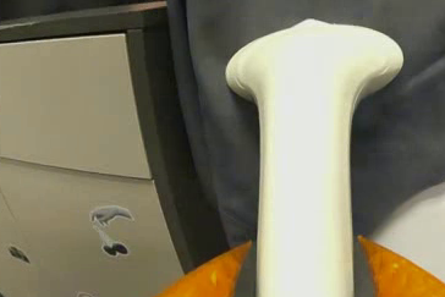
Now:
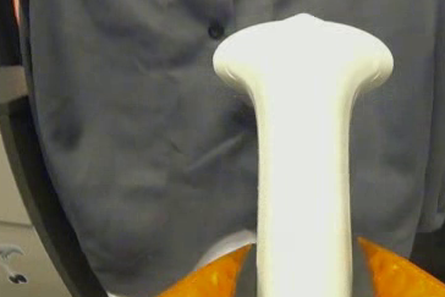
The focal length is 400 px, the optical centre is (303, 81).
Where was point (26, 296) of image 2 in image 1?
[119, 270]
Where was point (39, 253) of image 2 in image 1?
[154, 216]
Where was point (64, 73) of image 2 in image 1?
out of view
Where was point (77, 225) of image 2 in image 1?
[219, 177]
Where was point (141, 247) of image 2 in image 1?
hidden
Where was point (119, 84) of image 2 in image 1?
out of view
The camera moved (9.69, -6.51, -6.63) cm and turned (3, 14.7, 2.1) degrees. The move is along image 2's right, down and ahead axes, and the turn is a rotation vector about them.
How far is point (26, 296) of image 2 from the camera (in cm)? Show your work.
Same point in image 1: (119, 270)
Lens distortion: too large to triangulate
Estimated depth ≈ 39.5 cm
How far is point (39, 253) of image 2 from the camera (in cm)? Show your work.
Same point in image 1: (154, 216)
Lens distortion: too large to triangulate
Estimated depth ≈ 37.3 cm
